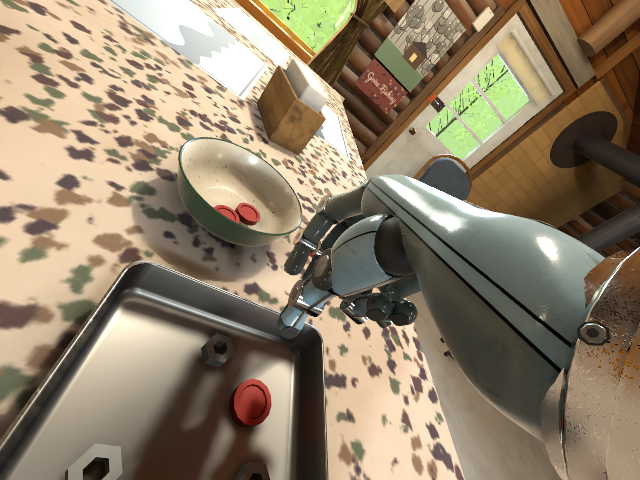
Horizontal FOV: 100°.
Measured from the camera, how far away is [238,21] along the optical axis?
3.637ft

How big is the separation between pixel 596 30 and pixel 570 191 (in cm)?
152.6

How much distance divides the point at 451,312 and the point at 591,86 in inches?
140.59

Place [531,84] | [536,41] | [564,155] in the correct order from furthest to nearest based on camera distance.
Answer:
[564,155] → [531,84] → [536,41]

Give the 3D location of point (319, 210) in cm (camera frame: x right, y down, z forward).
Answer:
(0.0, -2.2, 20.3)

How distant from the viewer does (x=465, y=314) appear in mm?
62

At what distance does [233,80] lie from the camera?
643mm

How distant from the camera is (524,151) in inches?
102.36

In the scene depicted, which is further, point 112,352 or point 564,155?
point 564,155

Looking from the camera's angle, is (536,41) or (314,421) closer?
(314,421)

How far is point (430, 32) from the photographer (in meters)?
2.052

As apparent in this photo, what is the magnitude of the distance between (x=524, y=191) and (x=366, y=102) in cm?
198.0

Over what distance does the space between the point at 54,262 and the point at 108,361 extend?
8.3 cm

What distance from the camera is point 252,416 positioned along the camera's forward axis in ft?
0.654

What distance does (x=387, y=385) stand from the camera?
1.072 feet

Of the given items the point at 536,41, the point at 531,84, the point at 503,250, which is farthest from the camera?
the point at 531,84

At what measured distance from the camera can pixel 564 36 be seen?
2081 millimetres

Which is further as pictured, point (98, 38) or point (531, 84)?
point (531, 84)

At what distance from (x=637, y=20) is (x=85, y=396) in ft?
12.074

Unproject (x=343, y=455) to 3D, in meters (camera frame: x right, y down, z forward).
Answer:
(0.021, 0.189, 0.236)

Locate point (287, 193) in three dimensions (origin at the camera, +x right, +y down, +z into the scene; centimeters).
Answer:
(-4.4, -6.3, 36.7)

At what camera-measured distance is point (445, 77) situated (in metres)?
2.258
